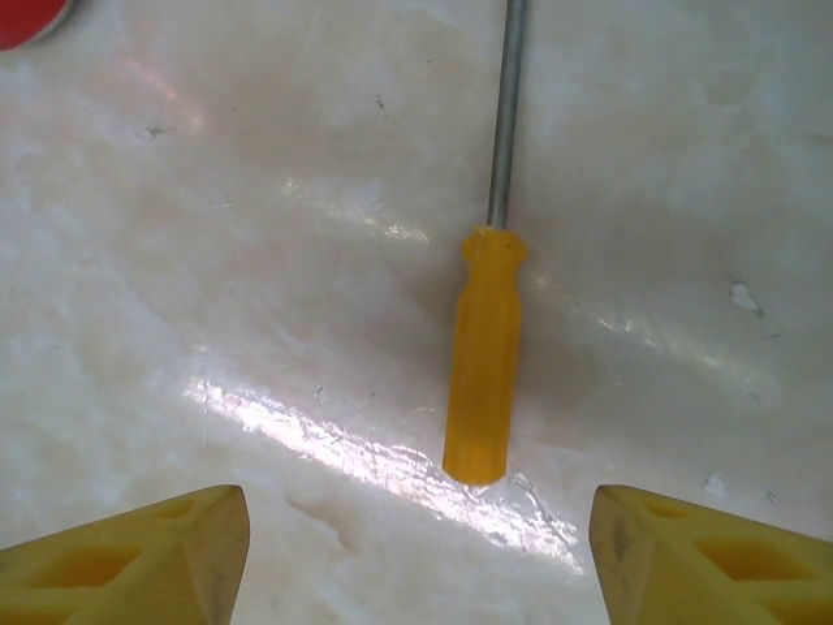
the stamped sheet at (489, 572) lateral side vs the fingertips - Not in frame
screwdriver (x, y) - (484, 391)
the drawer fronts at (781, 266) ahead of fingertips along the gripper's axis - Not in view
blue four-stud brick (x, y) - Not in frame
